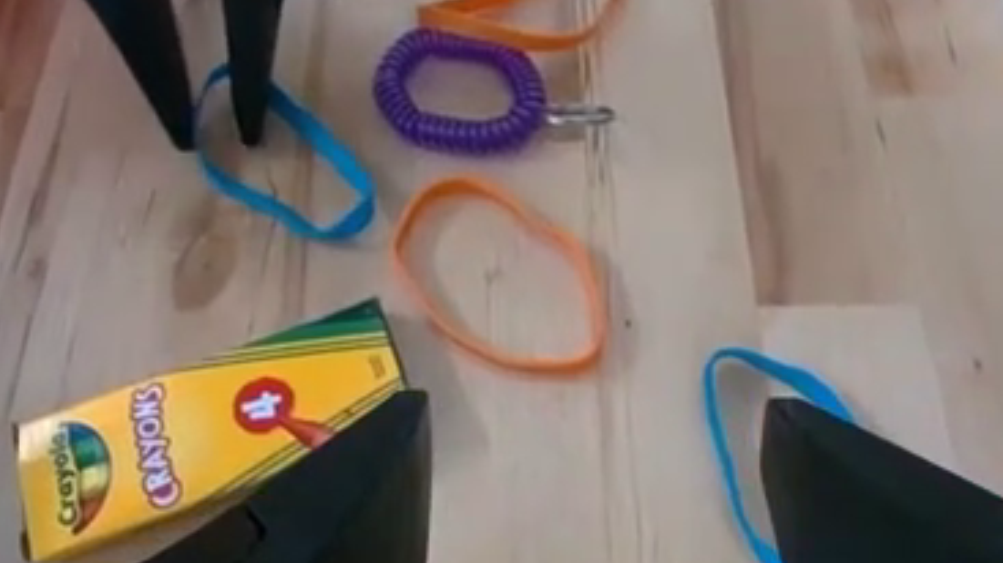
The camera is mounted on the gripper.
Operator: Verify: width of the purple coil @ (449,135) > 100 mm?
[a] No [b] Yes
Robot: [a] No
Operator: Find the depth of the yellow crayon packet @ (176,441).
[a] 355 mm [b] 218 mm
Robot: [b] 218 mm
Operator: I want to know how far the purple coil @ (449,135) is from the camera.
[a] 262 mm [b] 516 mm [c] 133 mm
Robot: [a] 262 mm
